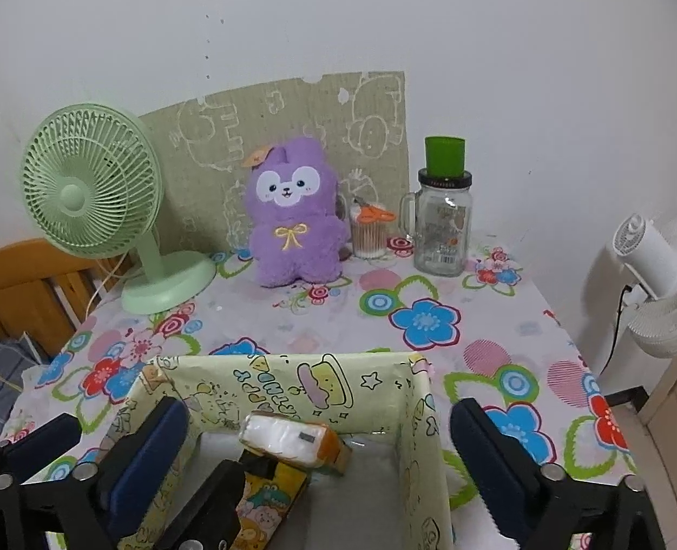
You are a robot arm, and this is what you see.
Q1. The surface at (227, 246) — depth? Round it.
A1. 59 centimetres

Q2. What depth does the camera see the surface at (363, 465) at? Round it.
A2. 22 centimetres

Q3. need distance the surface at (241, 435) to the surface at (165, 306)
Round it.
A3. 33 centimetres

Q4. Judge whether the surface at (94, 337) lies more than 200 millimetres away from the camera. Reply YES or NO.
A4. YES

